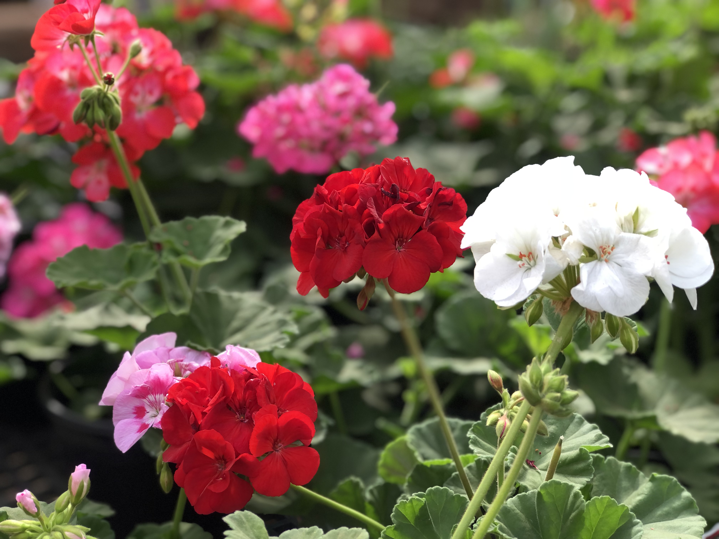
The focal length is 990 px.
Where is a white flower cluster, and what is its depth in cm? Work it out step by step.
Pixel: (584, 238)
Edges: (461, 228), (707, 249)
Apparent size = √((707 - 461)² + (249 - 228)²) = 247 px
Actual size ≈ 10.1 cm
Depth = focal length · actual size / apparent size = 990 · 10.1 / 247 = 40.5 cm
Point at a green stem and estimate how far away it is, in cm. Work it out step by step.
Pixel: (428, 385)
Edges: (385, 279), (472, 495)
Apparent size = √((472 - 385)² + (495 - 279)²) = 233 px
Actual size ≈ 11.1 cm
Depth = focal length · actual size / apparent size = 990 · 11.1 / 233 = 47.2 cm
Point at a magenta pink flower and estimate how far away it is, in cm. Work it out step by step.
Pixel: (318, 123)
Edges: (245, 137), (393, 107)
Apparent size = √((393 - 245)² + (137 - 107)²) = 151 px
Actual size ≈ 10.5 cm
Depth = focal length · actual size / apparent size = 990 · 10.5 / 151 = 68.8 cm
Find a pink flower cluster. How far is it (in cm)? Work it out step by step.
Pixel: (155, 382)
Edges: (112, 411), (240, 346)
Apparent size = √((240 - 112)² + (411 - 346)²) = 144 px
Actual size ≈ 6.5 cm
Depth = focal length · actual size / apparent size = 990 · 6.5 / 144 = 44.7 cm
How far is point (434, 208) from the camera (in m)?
0.439
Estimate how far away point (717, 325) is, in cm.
84.3
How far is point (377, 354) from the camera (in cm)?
78.1
